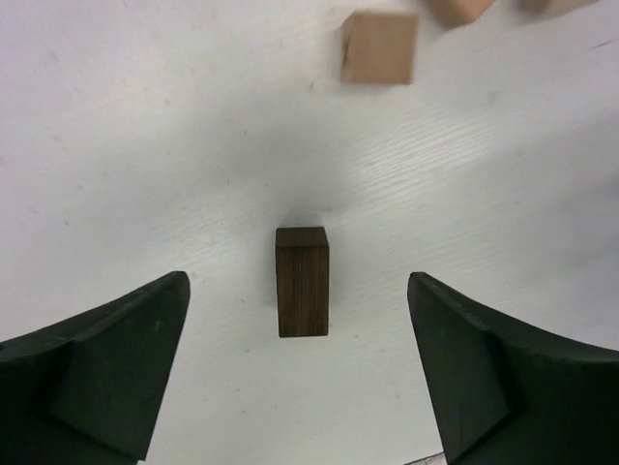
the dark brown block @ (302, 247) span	0.065 m
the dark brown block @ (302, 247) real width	0.029 m
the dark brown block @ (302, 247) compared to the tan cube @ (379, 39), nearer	the tan cube
